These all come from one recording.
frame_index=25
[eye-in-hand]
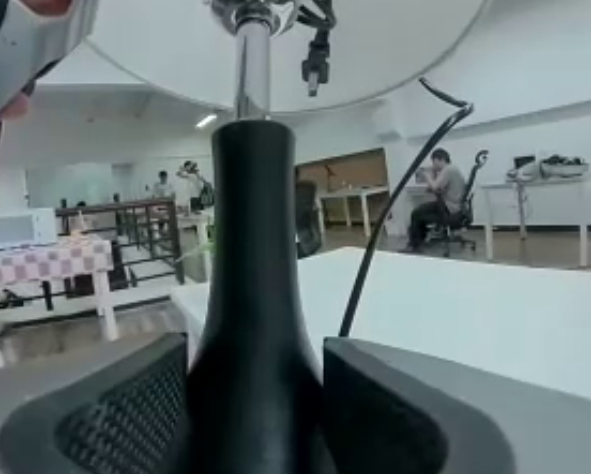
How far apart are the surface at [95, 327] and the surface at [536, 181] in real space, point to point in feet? 12.8 feet
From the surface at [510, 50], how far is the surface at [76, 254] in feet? 16.2 feet
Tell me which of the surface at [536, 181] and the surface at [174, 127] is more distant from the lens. The surface at [174, 127]
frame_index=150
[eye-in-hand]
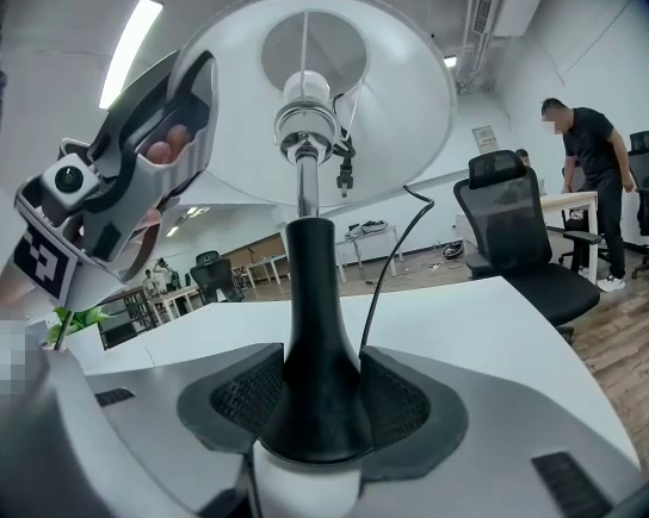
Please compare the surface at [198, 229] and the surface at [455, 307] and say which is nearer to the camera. The surface at [455, 307]
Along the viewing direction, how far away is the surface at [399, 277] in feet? 8.5 feet
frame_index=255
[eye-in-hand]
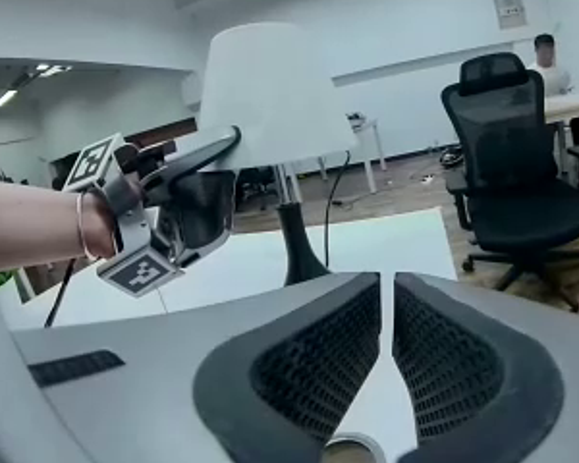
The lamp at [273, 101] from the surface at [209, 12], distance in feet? 17.2 feet
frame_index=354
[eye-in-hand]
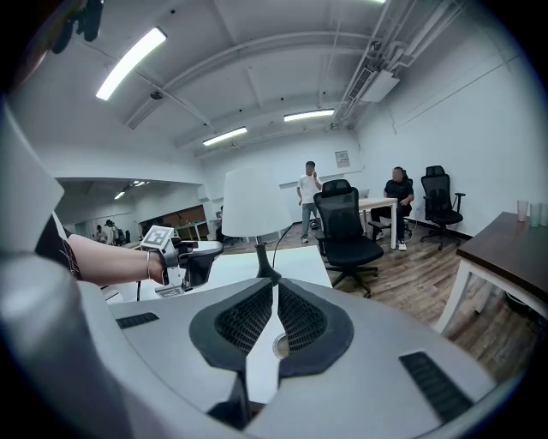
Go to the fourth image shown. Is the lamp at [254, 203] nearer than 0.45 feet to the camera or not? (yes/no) No
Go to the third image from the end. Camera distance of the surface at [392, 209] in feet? 12.0 feet
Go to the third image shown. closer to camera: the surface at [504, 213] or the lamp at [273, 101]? The lamp at [273, 101]
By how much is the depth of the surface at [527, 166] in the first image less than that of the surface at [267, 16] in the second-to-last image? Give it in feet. 3.6 feet
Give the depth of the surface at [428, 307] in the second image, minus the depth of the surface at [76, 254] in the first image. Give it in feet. -4.7 feet
